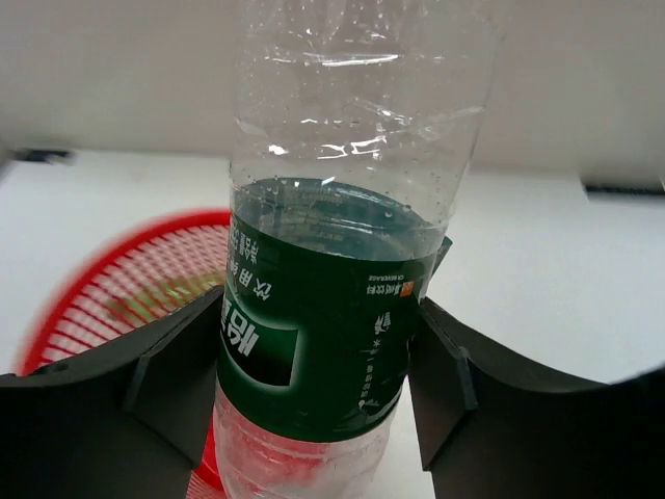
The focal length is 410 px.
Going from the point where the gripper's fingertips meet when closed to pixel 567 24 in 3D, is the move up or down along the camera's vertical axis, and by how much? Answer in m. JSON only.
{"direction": "up", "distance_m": 0.275}

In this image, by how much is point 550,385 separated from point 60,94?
2.510 ft

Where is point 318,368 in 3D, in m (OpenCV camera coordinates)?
(-0.004, 0.029, 0.106)

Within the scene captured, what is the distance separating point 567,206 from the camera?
59.6 cm

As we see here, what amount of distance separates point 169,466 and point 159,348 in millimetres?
30

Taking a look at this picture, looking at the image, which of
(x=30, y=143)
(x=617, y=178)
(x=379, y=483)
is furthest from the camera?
(x=30, y=143)

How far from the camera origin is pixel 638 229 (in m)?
0.563

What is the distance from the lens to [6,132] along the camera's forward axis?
2.328 ft

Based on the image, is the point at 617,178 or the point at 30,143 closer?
the point at 617,178

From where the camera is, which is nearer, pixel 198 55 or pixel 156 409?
pixel 156 409

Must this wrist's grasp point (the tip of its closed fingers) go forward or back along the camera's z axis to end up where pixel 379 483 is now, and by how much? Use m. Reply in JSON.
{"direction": "forward", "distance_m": 0.282}

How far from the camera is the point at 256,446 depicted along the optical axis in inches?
4.73

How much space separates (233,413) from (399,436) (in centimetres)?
38.3

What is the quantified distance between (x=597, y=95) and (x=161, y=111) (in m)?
0.616

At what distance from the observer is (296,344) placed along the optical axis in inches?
4.07

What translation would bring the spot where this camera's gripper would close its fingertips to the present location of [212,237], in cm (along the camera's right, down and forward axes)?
(-10.8, -3.4, 23.8)

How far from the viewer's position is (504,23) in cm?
45.0

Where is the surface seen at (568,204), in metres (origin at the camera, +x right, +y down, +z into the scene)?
(0.350, -0.076, 0.598)

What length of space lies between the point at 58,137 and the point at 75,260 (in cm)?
23.5

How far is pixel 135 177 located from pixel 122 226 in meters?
0.108

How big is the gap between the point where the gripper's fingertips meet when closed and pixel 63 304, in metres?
0.275

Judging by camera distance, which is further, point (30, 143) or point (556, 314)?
point (30, 143)

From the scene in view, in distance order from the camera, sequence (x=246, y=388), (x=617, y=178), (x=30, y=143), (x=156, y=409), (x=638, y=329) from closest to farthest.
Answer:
(x=156, y=409)
(x=246, y=388)
(x=638, y=329)
(x=617, y=178)
(x=30, y=143)

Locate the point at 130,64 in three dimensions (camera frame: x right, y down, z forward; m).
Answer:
(-0.282, -0.266, 0.561)

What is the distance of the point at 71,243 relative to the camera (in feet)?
2.168

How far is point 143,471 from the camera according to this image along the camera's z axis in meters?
0.084

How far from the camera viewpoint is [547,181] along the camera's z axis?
625 millimetres
